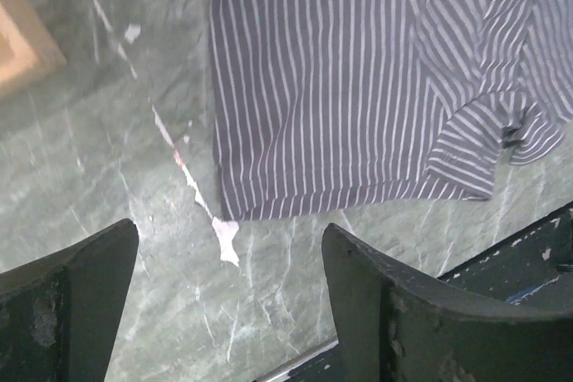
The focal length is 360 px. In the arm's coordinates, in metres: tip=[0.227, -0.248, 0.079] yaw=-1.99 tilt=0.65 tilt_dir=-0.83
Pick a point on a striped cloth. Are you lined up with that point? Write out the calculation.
Striped cloth: pixel (382, 80)
Spot straight below the gripper: (199, 180)
Offset right in the image ≈ 0.114 m
Offset up in the image ≈ 0.058 m
Image right, in the arm's axes = (cos(yaw), sin(yaw)) = (cos(-1.99), sin(-1.99)) = (-0.407, -0.913)
Image up, in the arm's axes = (-sin(yaw), cos(yaw)) = (0.913, -0.407)
Move = offset right · image right + offset up · image up = 0.114 · (-0.407, -0.913) + 0.058 · (0.913, -0.407) = (0.007, -0.128) m
Target = tip + move = (0.227, -0.248) + (0.007, -0.128) = (0.234, -0.376) m
Length of the move = √(0.007² + (-0.128)²) = 0.128 m
Lined up (within 0.02 m)? 0.128 ≥ 0.02, so no
